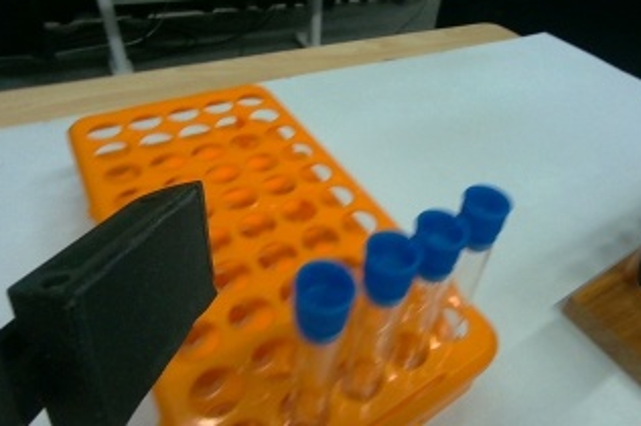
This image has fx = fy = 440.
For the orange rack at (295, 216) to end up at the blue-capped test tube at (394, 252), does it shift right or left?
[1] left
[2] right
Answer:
2
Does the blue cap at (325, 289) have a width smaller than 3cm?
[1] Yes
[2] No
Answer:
1
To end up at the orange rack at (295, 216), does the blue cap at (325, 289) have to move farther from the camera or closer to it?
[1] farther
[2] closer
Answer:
1
